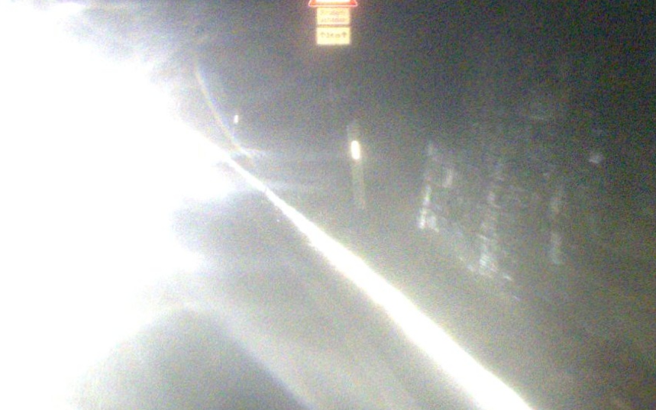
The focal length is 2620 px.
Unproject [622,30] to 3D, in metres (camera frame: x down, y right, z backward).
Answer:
(-0.99, 1.69, -15.12)

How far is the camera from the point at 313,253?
76.0 feet

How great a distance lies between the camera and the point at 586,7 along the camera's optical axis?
53.3 ft

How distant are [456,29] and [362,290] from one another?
26055mm

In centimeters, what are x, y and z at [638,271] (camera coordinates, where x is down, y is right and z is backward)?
(34, 158, -1350)

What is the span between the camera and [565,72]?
17.0 metres

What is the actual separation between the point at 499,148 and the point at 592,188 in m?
4.98

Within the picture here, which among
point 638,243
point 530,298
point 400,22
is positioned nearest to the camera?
point 638,243

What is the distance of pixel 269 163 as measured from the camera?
146 ft

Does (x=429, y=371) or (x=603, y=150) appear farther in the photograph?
(x=603, y=150)

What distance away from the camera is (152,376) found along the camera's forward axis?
45.0ft

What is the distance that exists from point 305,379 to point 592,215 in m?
2.69

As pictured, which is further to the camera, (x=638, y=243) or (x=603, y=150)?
(x=603, y=150)

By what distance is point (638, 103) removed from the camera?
14.2 metres

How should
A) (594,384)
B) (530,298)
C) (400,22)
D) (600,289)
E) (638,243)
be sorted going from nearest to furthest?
(594,384) < (638,243) < (600,289) < (530,298) < (400,22)

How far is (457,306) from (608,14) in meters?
2.09

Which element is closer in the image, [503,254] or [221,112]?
[503,254]

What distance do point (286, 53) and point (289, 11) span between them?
2.34 feet

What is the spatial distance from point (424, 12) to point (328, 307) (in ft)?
90.9

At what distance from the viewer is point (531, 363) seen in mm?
13084

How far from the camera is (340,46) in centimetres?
4467

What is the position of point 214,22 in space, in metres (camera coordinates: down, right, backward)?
(-3.09, -1.93, -44.61)

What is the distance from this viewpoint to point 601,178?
48.9 feet
